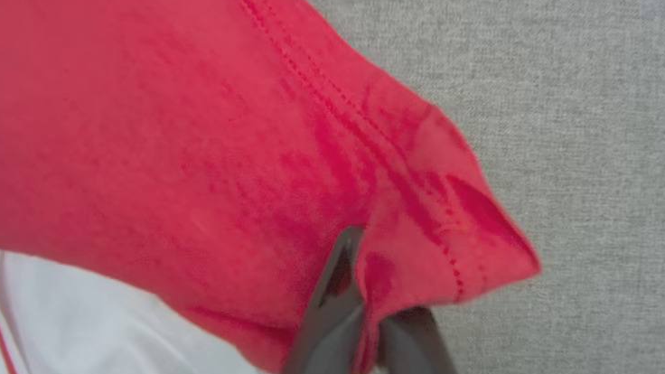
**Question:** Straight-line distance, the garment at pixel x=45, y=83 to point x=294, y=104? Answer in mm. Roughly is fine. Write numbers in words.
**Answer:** Seventy-six millimetres

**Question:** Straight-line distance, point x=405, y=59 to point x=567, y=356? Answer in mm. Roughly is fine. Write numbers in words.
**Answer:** One hundred seventeen millimetres

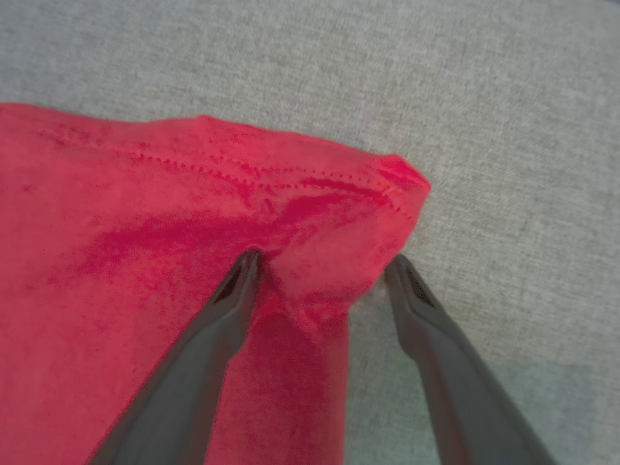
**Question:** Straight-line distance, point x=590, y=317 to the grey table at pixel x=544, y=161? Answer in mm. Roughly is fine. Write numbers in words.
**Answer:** Fifty-eight millimetres

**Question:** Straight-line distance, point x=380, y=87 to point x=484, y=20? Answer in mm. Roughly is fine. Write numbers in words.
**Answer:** Forty-nine millimetres

